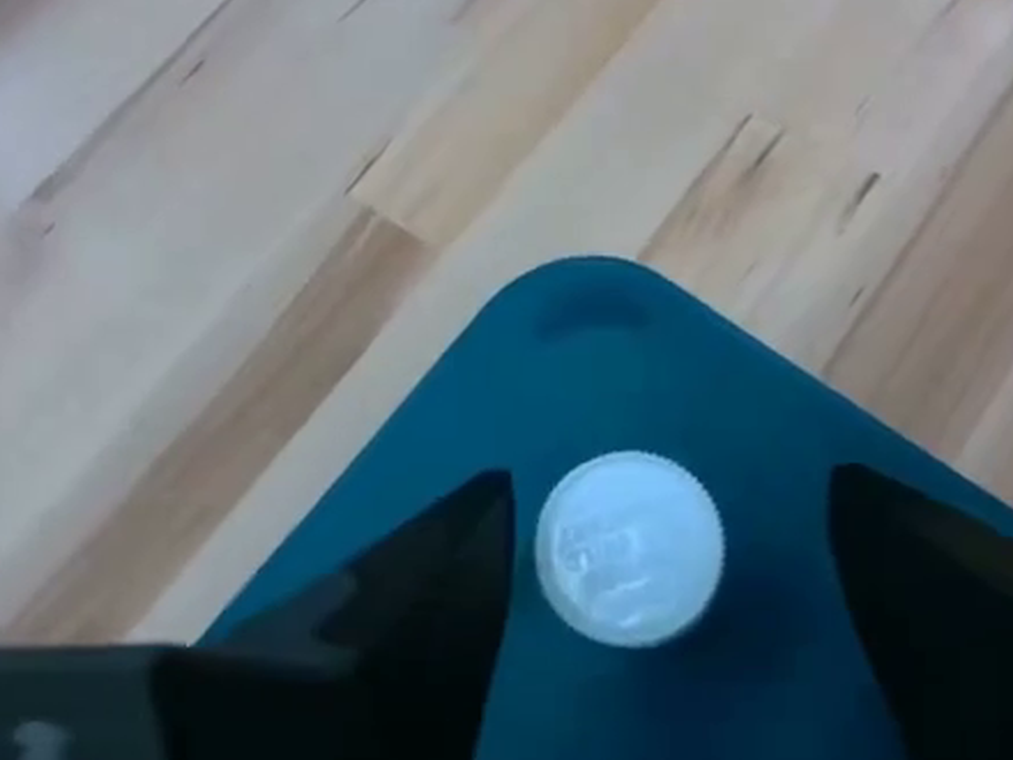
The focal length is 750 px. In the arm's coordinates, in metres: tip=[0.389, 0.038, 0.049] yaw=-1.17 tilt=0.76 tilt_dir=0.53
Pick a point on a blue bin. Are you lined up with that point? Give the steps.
Blue bin: at (615, 342)
Where the gripper would land if lowered vertically: (667, 498)
Offset right in the image ≈ -0.007 m
Offset up in the image ≈ 0.025 m
Image right, in the arm's axes = (cos(yaw), sin(yaw)) = (cos(-1.17), sin(-1.17)) = (0.390, -0.921)
Image up, in the arm's axes = (-sin(yaw), cos(yaw)) = (0.921, 0.390)
Move = offset right * image right + offset up * image up = -0.007 * (0.390, -0.921) + 0.025 * (0.921, 0.390) = (0.020, 0.016) m
Goal = tip + move = (0.389, 0.038) + (0.020, 0.016) = (0.409, 0.054) m
Length of the move = sqrt(0.020^2 + 0.016^2) = 0.026 m
Lined up (within 0.02 m)? 0.026 >= 0.02, so no
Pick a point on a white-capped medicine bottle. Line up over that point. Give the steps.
White-capped medicine bottle: at (629, 549)
Where the gripper would land if lowered vertically: (667, 498)
Offset right in the image ≈ -0.005 m
Offset up in the image ≈ -0.009 m
Image right, in the arm's axes = (cos(yaw), sin(yaw)) = (cos(-1.17), sin(-1.17)) = (0.390, -0.921)
Image up, in the arm's axes = (-sin(yaw), cos(yaw)) = (0.921, 0.390)
Move = offset right * image right + offset up * image up = -0.005 * (0.390, -0.921) + (-0.009) * (0.921, 0.390) = (-0.010, 0.001) m
Goal = tip + move = (0.389, 0.038) + (-0.010, 0.001) = (0.379, 0.039) m
Length of the move = sqrt((-0.010)^2 + 0.001^2) = 0.010 m
Lined up to begin with (within 0.02 m)? 0.010 < 0.02, so yes
